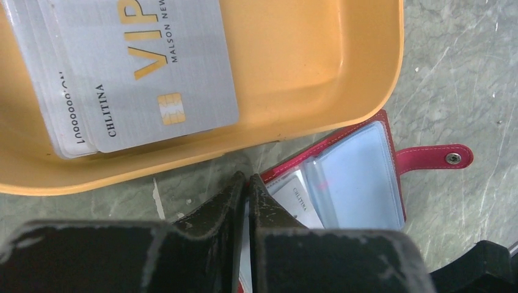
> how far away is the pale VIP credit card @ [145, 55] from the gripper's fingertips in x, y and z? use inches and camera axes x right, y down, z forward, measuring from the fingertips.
(-1.3, -2.0, -2.3)
